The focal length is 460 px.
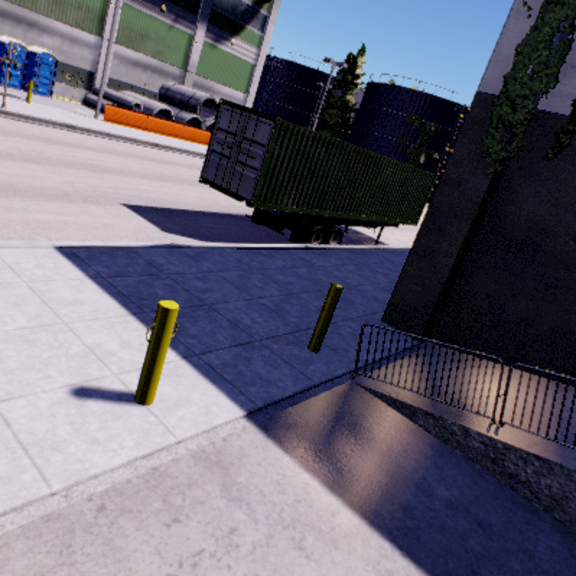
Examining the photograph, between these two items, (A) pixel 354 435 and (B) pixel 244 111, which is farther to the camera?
(B) pixel 244 111

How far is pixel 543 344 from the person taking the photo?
8642 millimetres

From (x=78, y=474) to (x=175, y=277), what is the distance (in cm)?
503

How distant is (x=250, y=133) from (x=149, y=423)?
9.22 metres

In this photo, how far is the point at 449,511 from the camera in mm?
5103

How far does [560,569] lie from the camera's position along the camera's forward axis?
4.82 metres

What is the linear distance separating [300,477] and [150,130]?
30.3 m

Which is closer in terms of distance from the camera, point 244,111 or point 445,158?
point 244,111

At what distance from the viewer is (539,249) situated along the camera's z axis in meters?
8.57

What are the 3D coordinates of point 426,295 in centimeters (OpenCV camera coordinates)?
(285, 13, 945)

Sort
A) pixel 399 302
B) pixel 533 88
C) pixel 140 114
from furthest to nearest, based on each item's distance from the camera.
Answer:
pixel 140 114 → pixel 399 302 → pixel 533 88

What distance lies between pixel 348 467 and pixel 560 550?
2445mm

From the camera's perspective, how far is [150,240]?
436 inches

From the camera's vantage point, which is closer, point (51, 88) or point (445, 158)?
point (51, 88)

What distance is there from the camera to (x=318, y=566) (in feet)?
12.9

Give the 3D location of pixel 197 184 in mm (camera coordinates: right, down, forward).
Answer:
(-3955, -4565, 20053)

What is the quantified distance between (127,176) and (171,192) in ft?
5.76

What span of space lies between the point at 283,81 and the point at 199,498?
71485 mm

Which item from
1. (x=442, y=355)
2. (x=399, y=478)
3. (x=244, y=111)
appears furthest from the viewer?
(x=244, y=111)

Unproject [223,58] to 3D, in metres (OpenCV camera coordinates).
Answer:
(-6.13, -21.79, 43.17)

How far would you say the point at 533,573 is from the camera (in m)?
4.64

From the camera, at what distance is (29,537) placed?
340 cm

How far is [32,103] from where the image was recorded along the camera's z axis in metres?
25.6
